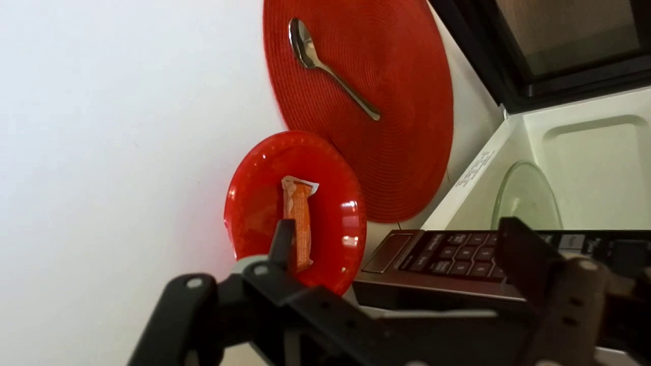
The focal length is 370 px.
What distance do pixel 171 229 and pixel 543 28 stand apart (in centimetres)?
62.6

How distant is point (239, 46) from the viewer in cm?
32.6

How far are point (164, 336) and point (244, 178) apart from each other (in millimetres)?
180

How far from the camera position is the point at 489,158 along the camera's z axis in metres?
0.572

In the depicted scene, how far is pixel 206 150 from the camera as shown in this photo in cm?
29.6

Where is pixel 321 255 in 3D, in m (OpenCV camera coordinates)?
(-0.005, 0.065, 0.344)

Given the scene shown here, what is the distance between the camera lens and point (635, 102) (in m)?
0.589

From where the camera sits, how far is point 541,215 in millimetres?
665

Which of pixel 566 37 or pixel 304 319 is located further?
pixel 566 37

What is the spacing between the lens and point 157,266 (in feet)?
0.860

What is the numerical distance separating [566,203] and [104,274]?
2.610 feet

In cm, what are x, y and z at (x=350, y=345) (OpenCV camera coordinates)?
(0.5, 3.4, 7.8)

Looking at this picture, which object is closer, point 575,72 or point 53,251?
point 53,251

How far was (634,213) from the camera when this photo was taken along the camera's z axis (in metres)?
0.675

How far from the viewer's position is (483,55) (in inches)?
24.01

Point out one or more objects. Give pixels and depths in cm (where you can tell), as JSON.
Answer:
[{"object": "microwave", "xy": [585, 167], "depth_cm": 68.9}, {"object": "packet", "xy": [299, 218]}, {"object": "bowl", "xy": [331, 208], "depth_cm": 35.4}]

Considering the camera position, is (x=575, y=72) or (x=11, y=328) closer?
(x=11, y=328)

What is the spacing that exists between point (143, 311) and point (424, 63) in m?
0.480
